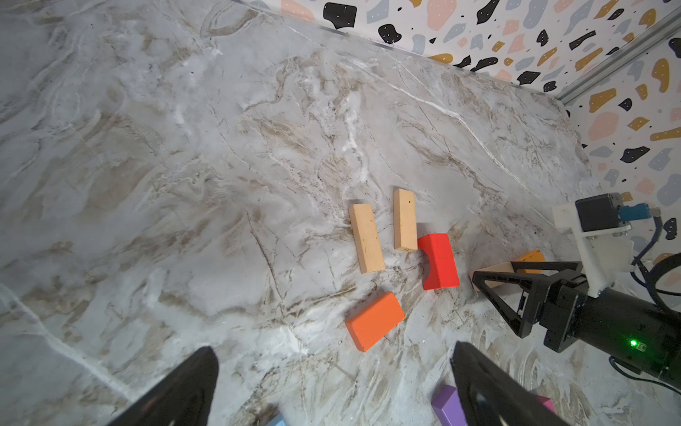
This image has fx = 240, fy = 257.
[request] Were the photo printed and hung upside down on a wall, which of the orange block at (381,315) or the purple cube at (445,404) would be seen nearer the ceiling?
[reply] The purple cube
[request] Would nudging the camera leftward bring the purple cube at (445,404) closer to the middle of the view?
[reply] No
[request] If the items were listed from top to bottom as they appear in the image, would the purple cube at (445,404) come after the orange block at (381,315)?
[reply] Yes
